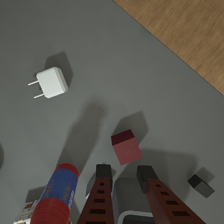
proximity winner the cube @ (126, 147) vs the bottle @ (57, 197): The bottle.
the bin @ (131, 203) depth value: 19.9 cm.
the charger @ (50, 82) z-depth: 18.4 cm.
